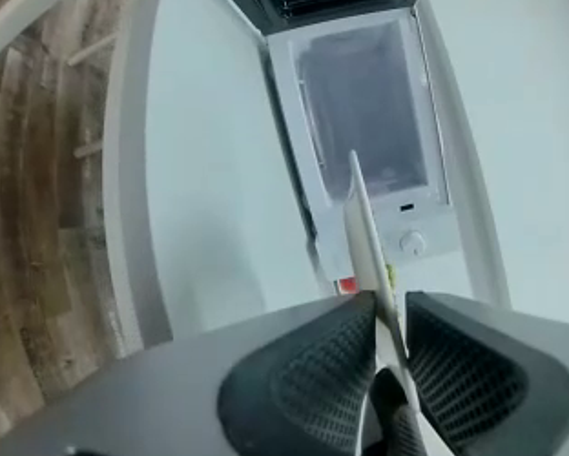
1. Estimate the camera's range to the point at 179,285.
Maybe 18.1 centimetres.
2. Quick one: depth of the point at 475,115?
It's about 110.5 centimetres away.
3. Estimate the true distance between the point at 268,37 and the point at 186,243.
They're about 33.7 centimetres apart.
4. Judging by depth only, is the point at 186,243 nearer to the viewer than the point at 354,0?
yep
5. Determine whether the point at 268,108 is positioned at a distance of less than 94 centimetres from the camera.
yep
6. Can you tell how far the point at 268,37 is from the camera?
It's roughly 36.2 centimetres from the lens.
